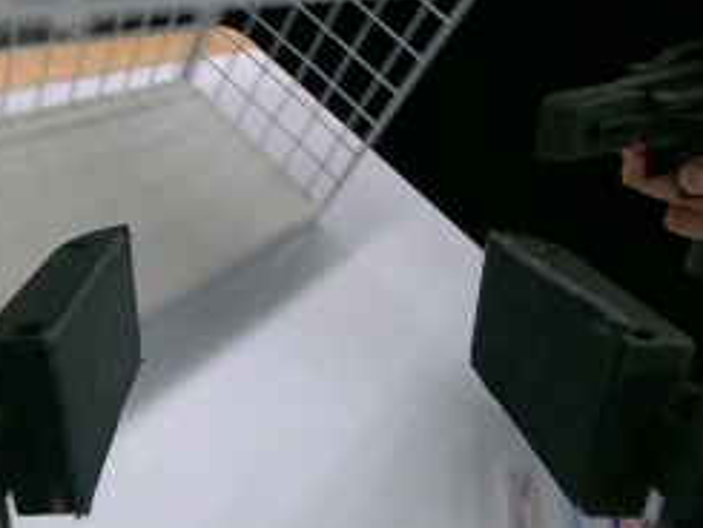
[request] How far apart are the spot at (21,417) and the spot at (408,515) in real space, point to point? Measure in millimetres.
[reply] 300
[request] What depth would a depth sensor at the camera report for the spot at (21,417)? Measure in millimetres.
[reply] 72
[request] How far away does the spot at (408,317) sit from the point where this was shot? Measure in millimetres.
[reply] 453
[request] The spot at (408,515) is less than 200 mm from camera, true?
[reply] no
[request] farther from camera: the spot at (271,345) or the spot at (121,311)?
[reply] spot at (271,345)
[request] How far off is the spot at (12,305) from whoever took this picture? Measure in millimetres.
[reply] 77
[request] Give the depth of the spot at (104,380) relative to the camera. Measure in millimetres.
[reply] 89
